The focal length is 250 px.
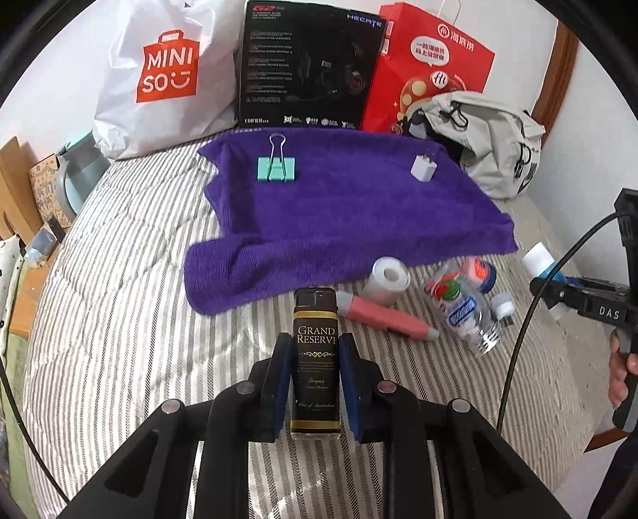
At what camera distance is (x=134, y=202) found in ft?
0.745

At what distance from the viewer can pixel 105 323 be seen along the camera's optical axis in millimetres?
139

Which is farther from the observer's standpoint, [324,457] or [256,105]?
[256,105]

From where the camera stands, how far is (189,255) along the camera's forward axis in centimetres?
14.4

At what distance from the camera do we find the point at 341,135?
1.033 ft

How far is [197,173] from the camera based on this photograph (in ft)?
0.891

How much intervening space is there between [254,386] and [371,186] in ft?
0.867

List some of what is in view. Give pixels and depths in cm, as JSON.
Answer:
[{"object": "purple towel", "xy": [343, 215], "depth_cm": 24.2}, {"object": "dark bottle", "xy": [315, 360], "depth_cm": 10.6}]

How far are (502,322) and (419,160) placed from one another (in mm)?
240

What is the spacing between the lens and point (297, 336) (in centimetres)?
11.4

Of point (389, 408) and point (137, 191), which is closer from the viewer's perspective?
point (389, 408)

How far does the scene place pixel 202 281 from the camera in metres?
0.145

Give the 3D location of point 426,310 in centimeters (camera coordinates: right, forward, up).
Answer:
(9.1, 19.2, -4.2)

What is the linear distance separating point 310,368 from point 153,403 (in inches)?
4.51

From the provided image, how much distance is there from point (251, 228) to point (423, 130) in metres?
0.375

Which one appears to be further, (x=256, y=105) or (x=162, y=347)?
(x=256, y=105)

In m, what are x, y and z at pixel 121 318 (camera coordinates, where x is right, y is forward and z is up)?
(-0.157, 0.145, -0.043)

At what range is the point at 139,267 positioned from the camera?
0.584 ft
